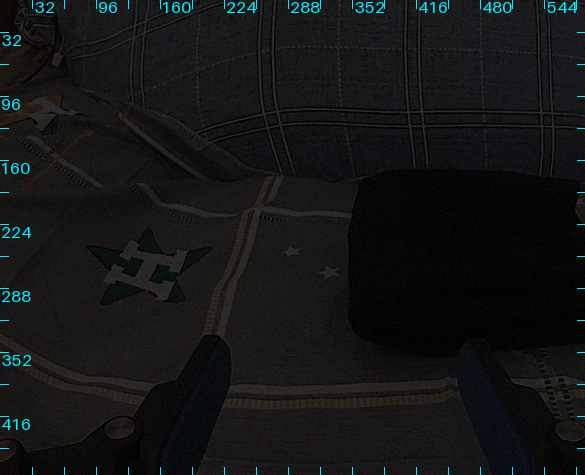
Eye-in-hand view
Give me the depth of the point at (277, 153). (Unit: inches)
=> 18.6 inches
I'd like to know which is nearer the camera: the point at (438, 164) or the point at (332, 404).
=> the point at (332, 404)
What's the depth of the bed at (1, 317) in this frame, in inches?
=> 9.8 inches
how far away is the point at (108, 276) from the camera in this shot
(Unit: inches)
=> 13.2 inches
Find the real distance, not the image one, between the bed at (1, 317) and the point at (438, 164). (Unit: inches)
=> 17.6 inches
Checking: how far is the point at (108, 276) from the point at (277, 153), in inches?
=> 9.1 inches
